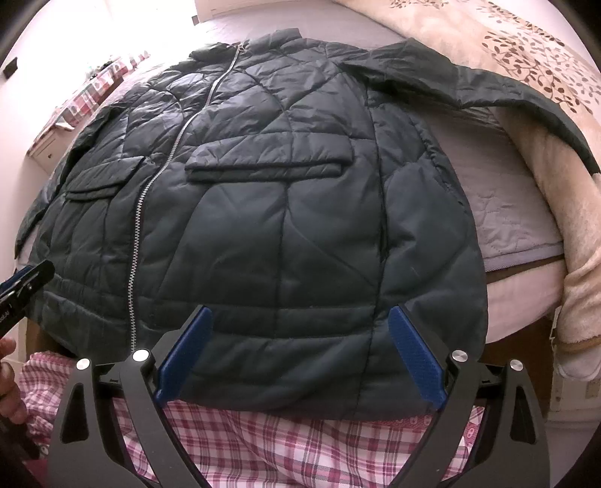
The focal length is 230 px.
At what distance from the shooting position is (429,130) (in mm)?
205

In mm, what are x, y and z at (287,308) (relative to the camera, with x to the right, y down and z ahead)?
(-6, 37, 134)

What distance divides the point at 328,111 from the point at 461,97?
0.189m

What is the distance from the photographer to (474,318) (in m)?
0.116

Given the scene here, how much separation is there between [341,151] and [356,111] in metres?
0.082

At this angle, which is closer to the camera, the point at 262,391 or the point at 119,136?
the point at 262,391

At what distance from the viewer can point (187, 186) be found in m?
0.171

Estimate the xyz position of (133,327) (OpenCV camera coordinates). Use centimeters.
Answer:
(-13.0, 6.4, 14.1)

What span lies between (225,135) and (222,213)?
0.300 feet

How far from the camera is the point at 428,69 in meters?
0.216

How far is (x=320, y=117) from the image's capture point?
0.202 metres

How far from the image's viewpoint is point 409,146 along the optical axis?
19.7 cm

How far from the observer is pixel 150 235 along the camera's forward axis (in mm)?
160

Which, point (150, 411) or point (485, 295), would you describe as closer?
point (150, 411)

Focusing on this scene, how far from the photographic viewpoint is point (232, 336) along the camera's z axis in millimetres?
135

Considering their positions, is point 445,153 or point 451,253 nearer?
point 451,253

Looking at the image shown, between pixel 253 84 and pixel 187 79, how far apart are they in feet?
0.501
